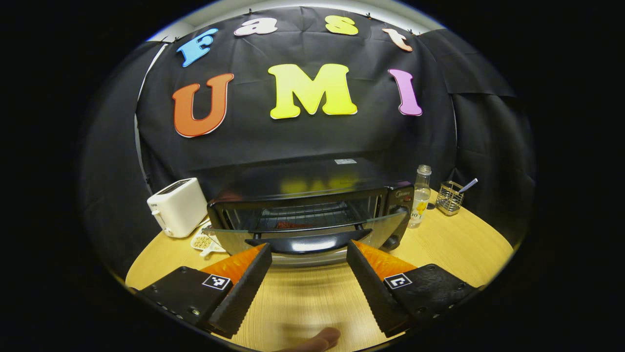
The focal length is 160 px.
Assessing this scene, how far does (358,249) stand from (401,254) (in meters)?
0.248

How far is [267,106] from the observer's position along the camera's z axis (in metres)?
0.486

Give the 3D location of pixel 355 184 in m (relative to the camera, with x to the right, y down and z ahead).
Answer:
(0.066, 0.008, 0.223)

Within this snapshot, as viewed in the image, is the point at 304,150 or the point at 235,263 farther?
the point at 304,150

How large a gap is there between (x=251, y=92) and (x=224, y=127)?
0.175 meters

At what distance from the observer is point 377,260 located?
0.321 feet

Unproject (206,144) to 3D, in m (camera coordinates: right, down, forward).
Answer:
(-0.397, -0.149, 0.485)

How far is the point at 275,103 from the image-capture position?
0.487 meters

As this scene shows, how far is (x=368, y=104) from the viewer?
52.4 centimetres

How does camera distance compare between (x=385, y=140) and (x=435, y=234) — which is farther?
(x=385, y=140)

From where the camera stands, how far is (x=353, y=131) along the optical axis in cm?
54.7

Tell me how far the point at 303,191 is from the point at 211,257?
0.318 meters

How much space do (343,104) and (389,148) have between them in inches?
11.10

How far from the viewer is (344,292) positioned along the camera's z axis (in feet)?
0.675

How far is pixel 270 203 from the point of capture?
194mm

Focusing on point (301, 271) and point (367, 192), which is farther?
point (301, 271)

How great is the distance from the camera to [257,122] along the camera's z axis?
19.61 inches
